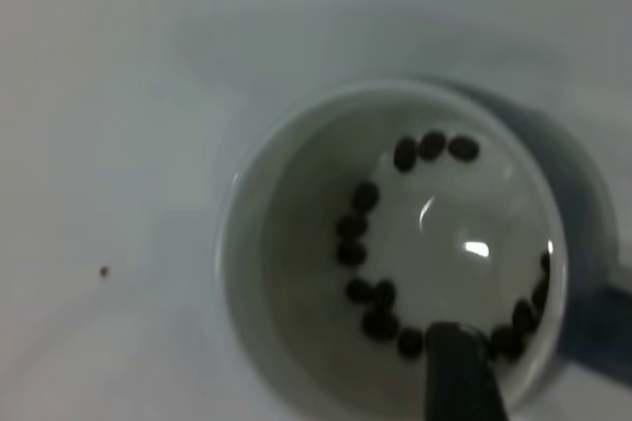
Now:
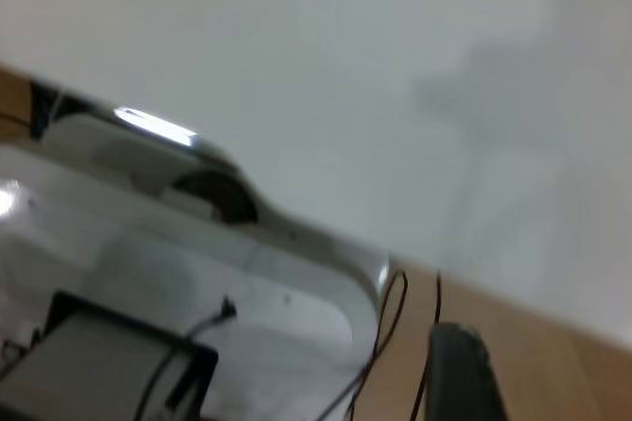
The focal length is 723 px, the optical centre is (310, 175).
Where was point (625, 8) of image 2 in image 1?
out of view
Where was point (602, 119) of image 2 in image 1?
out of view
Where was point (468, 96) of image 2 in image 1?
out of view
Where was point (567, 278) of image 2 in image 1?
out of view
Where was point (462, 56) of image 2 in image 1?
out of view
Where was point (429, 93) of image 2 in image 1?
out of view
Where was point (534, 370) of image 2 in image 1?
out of view
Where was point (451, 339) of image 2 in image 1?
on the gripper
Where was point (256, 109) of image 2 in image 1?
out of view
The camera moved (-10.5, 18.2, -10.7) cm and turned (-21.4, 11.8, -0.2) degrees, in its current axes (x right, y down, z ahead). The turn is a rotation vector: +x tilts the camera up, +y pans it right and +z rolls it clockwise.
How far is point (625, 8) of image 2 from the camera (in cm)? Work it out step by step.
Same point in image 1: out of view, so can't triangulate
Depth ≈ 40.0 cm
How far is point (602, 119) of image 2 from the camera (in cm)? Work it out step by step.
Same point in image 1: out of view, so can't triangulate
Depth ≈ 42.1 cm
